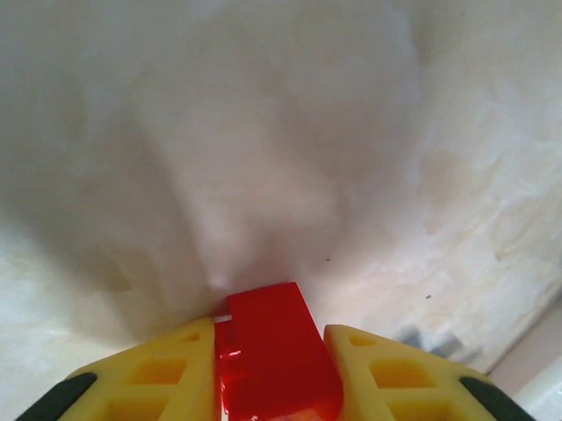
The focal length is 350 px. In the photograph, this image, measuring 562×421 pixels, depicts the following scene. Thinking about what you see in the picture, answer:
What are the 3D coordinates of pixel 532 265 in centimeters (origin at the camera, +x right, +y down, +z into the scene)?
(12.2, 2.5, 16.2)

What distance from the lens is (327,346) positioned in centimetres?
8.3

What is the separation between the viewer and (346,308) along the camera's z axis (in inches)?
4.61

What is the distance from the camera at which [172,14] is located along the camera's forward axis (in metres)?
0.048

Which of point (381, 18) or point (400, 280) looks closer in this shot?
point (381, 18)

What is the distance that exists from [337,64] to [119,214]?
48 millimetres

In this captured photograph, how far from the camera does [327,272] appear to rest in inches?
3.94

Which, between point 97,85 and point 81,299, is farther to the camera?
point 81,299

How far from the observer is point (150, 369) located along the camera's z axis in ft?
0.231

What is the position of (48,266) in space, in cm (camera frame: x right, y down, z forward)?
(-4.3, 1.0, 6.4)

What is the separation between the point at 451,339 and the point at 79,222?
189mm

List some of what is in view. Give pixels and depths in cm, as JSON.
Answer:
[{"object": "red lego", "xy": [272, 346], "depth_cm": 7.8}]

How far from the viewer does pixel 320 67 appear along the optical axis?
0.061m

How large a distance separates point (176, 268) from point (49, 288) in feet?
0.080

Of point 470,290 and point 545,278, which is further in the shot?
point 545,278

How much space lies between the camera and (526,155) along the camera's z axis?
0.104 m

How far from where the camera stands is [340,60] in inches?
2.44

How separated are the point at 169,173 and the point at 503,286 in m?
0.170
